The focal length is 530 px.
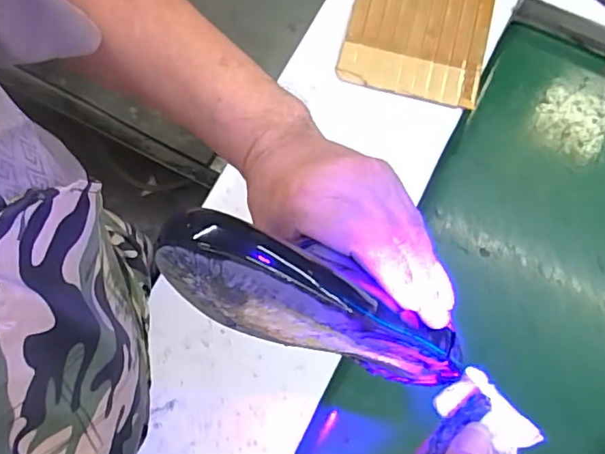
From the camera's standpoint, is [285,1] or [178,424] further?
[285,1]

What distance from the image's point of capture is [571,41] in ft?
2.955

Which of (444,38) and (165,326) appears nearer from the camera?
(165,326)

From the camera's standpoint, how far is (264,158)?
0.348m

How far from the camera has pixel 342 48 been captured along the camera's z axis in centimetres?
79.4

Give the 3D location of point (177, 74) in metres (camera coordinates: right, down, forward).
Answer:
(-0.086, -0.103, 0.359)

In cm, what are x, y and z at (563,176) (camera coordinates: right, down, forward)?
(38.0, -7.3, 84.9)

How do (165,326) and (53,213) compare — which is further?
(165,326)

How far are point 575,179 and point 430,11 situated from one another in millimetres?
325

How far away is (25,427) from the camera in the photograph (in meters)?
0.243

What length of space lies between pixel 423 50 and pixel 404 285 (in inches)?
23.75

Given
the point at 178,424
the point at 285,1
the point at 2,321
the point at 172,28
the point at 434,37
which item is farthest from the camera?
the point at 285,1

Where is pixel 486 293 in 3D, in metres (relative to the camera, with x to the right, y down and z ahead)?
(0.247, 0.092, 0.764)

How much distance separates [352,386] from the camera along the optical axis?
2.286ft

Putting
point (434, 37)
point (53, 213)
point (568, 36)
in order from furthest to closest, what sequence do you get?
point (568, 36), point (434, 37), point (53, 213)

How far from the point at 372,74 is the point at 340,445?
19.90 inches

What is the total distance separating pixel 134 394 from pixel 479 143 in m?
0.667

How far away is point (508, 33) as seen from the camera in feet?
2.962

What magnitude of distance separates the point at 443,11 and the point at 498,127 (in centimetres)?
18.9

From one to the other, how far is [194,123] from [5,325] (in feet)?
0.666

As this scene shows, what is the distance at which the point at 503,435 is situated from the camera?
0.314m

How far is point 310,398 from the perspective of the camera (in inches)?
24.77

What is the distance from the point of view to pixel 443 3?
2.748 ft
